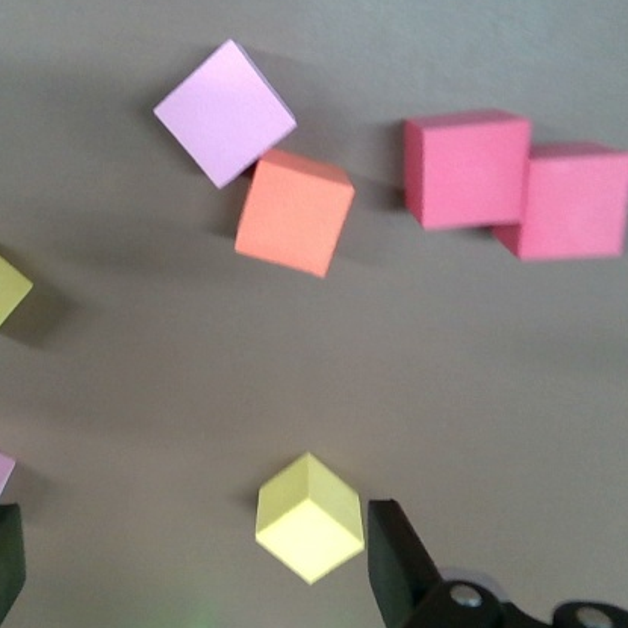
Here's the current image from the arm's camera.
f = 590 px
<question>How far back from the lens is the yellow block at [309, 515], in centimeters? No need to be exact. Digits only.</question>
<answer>45</answer>
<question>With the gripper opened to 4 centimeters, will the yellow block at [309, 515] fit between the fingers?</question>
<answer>no</answer>
